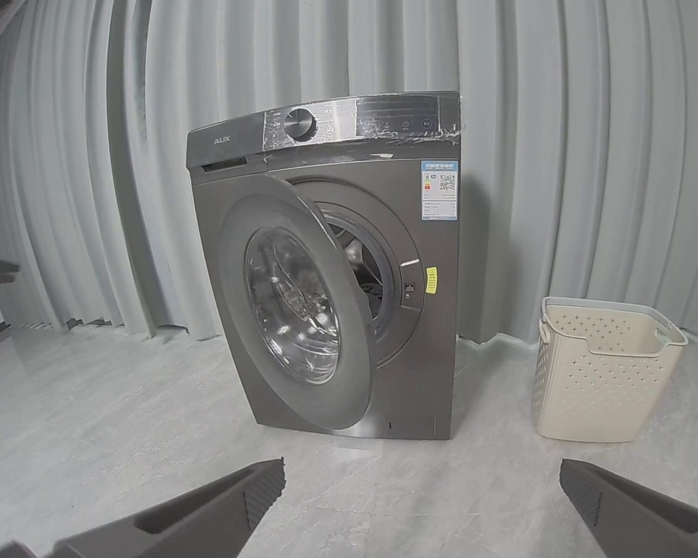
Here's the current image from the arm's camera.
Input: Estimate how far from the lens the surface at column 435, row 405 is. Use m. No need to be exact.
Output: 0.68 m
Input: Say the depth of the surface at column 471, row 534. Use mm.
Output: 455 mm
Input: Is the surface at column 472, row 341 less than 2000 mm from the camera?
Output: Yes
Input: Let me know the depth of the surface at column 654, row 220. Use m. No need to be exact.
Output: 0.84 m
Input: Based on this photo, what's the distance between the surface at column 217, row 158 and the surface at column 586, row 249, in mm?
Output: 1298 mm
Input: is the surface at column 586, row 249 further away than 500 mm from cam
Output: Yes
